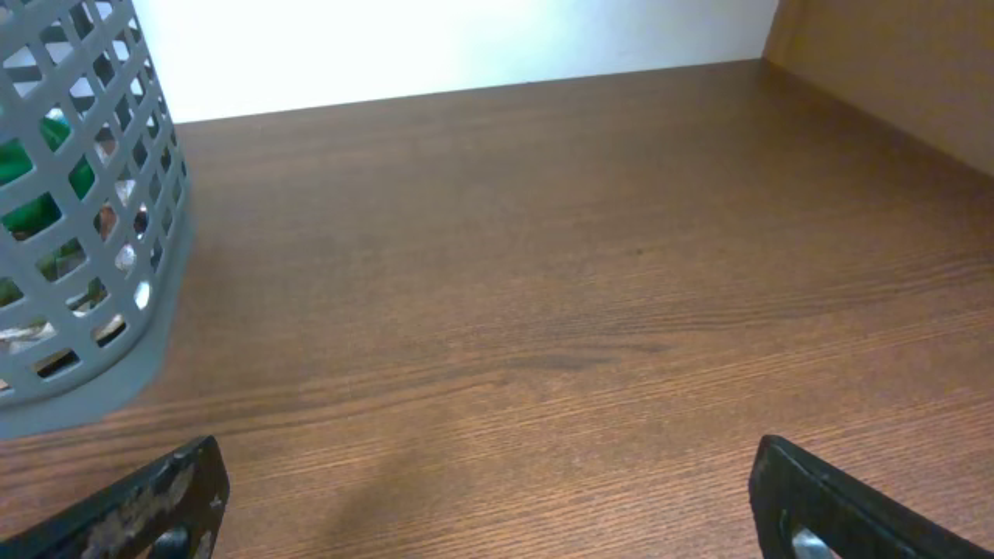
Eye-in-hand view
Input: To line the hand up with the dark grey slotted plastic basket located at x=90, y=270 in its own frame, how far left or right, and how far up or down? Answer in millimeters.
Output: The in-plane displacement from the gripper axis to the dark grey slotted plastic basket located at x=90, y=270 amounts to 189 millimeters left and 23 millimeters down.
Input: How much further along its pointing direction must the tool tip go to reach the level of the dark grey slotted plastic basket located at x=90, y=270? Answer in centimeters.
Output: I'd say 14.1 centimeters.
